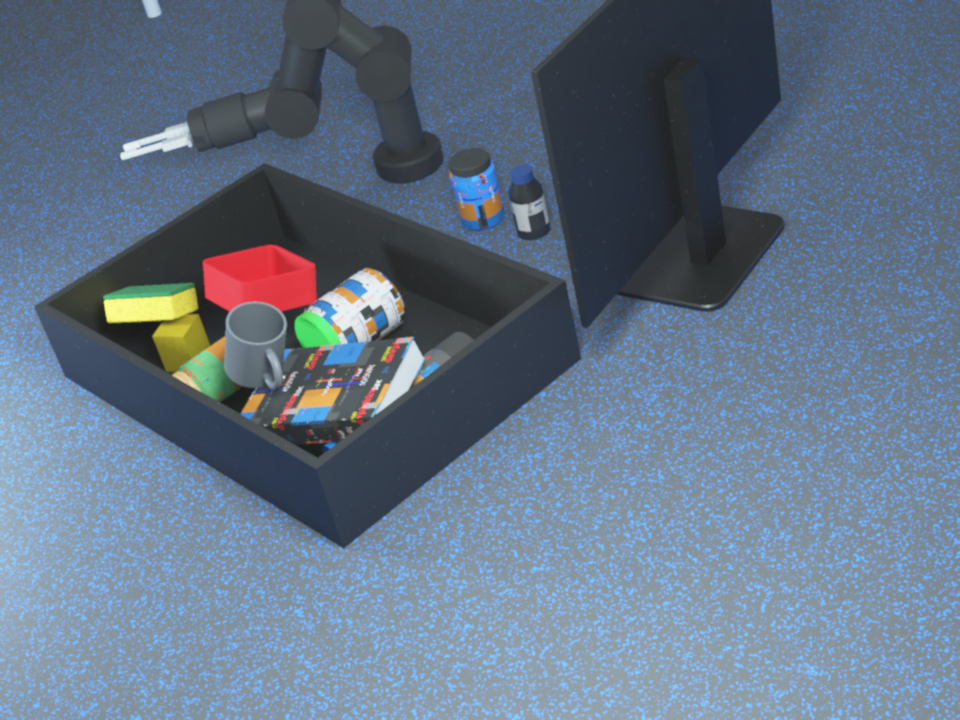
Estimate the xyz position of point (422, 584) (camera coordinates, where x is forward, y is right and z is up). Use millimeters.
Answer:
(1733, -62, -242)

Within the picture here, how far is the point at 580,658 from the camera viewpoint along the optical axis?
1.60 m

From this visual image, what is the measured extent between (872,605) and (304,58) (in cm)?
120.3

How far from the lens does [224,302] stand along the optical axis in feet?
6.69

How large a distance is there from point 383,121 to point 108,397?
604mm

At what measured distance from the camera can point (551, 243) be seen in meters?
2.22

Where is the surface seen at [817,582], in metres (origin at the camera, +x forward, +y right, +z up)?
(1.621, 0.340, -0.224)

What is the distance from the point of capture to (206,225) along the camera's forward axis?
2265 millimetres

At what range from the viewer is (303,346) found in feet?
6.84

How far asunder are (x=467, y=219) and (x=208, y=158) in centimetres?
57.1

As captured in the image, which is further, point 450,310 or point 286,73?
point 286,73

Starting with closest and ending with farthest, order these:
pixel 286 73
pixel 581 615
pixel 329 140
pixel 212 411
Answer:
pixel 581 615
pixel 212 411
pixel 286 73
pixel 329 140

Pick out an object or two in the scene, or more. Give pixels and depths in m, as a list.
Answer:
- bottle (528, 204): 2.201 m
- monitor (658, 148): 1.966 m

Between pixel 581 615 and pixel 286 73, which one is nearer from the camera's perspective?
pixel 581 615

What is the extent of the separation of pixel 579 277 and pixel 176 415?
52.1cm

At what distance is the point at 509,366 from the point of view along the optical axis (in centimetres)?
190.4

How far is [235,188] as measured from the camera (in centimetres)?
228.0

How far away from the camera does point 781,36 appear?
8.424 feet
